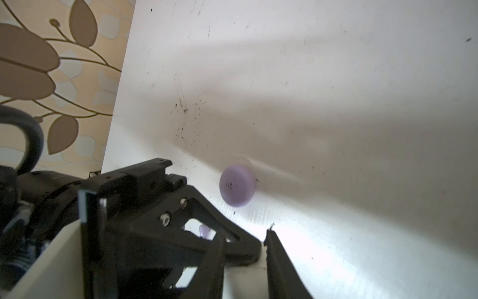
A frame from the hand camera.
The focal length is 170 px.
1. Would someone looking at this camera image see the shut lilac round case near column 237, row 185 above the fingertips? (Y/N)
Y
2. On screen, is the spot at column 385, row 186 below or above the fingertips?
above
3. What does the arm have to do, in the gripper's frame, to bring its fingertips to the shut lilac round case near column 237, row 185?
7 mm to the left; 40 mm down; 94 mm forward
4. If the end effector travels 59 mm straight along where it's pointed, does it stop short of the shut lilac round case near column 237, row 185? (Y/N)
Y
